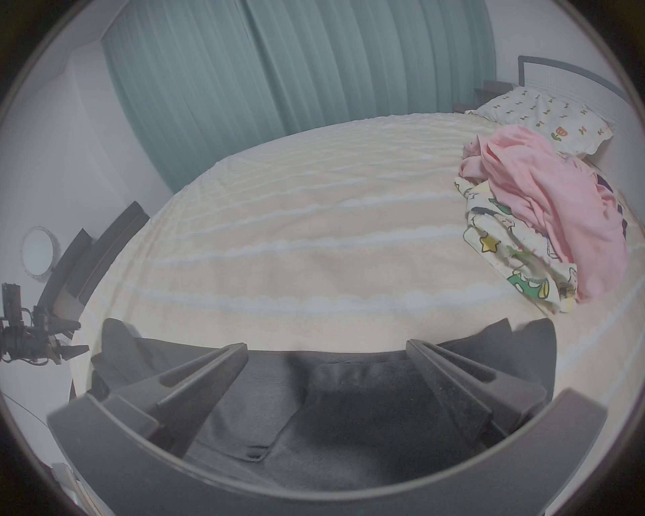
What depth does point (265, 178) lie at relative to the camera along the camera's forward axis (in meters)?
0.415

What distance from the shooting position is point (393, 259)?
0.526 ft

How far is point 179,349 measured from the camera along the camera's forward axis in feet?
0.459

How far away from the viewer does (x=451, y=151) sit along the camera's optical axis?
29.4cm

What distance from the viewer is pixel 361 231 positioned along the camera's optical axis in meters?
0.195

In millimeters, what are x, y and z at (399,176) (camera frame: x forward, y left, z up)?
(260, -129, 136)

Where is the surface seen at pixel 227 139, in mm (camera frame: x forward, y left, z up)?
(1234, 828, 1043)

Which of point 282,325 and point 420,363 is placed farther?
point 282,325

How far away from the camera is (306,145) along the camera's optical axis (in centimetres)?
56.2

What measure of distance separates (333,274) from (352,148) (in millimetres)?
404

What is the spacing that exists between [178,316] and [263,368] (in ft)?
0.519

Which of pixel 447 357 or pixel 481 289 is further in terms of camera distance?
pixel 481 289

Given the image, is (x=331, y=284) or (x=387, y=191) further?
(x=387, y=191)

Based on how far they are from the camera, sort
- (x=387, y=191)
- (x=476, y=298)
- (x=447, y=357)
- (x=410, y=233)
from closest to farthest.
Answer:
1. (x=447, y=357)
2. (x=476, y=298)
3. (x=410, y=233)
4. (x=387, y=191)

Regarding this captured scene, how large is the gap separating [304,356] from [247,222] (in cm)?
24.0

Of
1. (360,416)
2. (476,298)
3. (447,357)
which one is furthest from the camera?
(476,298)

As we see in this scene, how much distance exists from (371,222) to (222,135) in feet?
5.644

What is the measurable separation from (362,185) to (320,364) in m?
0.255

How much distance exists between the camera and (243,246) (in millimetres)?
238

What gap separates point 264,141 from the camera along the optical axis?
47.78 inches

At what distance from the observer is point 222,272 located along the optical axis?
0.699ft

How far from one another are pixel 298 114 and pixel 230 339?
4.665 ft

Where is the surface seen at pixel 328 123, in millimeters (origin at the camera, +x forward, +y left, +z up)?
(1054, -43, 968)
